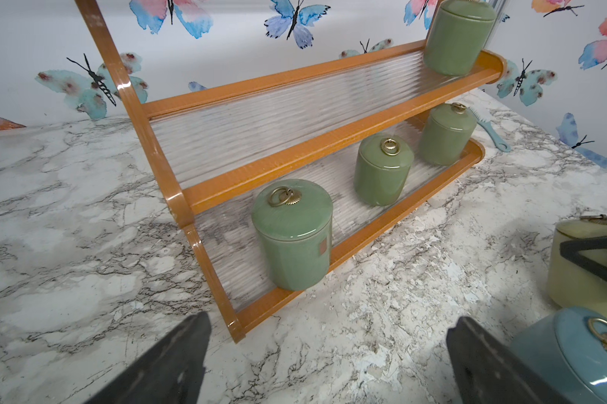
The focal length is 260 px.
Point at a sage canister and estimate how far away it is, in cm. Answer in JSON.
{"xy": [294, 205], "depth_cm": 23.9}
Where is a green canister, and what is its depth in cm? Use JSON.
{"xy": [385, 160], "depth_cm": 32.6}
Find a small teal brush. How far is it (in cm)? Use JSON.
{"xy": [503, 145], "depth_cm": 54.5}
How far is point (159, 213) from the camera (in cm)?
35.4
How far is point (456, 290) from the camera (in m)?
0.32
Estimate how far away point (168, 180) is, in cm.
16.6
